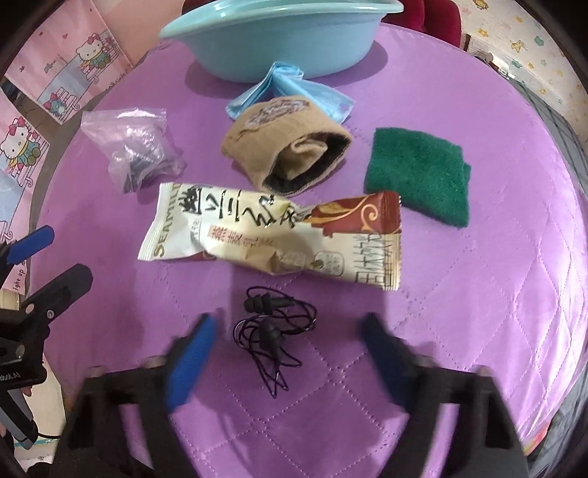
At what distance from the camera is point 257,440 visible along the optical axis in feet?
0.366

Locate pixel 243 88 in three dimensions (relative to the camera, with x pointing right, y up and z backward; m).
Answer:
(-0.053, 0.180, -0.189)

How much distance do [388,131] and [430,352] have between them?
16.0 centimetres

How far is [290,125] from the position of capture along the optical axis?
0.365 feet

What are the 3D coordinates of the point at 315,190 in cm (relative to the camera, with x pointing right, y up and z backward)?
(1.5, 4.6, -15.1)

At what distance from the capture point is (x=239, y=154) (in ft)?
0.411

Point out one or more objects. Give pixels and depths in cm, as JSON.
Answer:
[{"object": "Seamild snack packet", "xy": [272, 239], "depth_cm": 13.2}, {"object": "rolled tan sock", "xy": [287, 147], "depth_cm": 11.4}, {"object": "blue face mask", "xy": [287, 88], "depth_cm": 14.6}]

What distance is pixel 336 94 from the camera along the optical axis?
0.476 feet

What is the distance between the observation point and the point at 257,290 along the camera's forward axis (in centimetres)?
13.7

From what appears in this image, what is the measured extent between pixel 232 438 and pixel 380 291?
0.139 m

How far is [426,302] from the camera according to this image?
4.71 inches

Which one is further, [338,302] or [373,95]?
[373,95]

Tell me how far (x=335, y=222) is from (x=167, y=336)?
137 mm

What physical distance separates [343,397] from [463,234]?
134 mm

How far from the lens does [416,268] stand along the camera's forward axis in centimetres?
12.6

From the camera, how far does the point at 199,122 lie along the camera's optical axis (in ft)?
0.581

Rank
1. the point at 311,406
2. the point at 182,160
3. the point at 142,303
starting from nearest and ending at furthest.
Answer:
1. the point at 311,406
2. the point at 142,303
3. the point at 182,160

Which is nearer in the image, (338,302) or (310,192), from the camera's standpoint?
(338,302)
